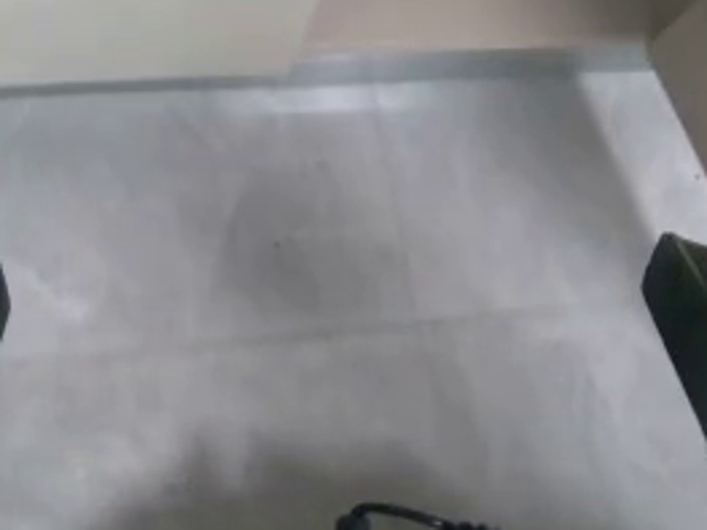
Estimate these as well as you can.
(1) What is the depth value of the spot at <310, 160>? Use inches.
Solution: 35.8 in
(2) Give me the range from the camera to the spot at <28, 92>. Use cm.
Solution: 82.9 cm
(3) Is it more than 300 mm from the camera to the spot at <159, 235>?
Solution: yes
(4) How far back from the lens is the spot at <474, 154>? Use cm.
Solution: 97.1 cm
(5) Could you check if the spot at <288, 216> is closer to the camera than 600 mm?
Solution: no
